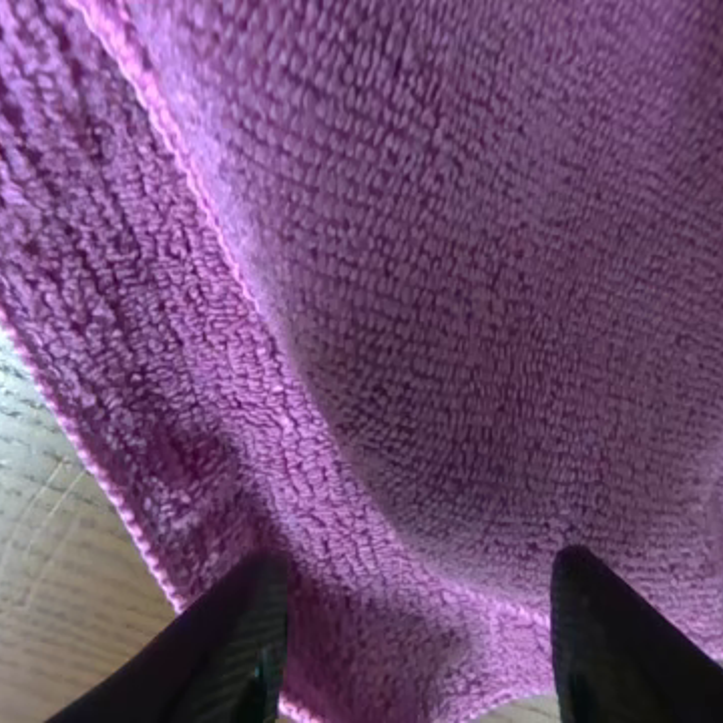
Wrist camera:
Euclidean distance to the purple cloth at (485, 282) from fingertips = 0.047m.
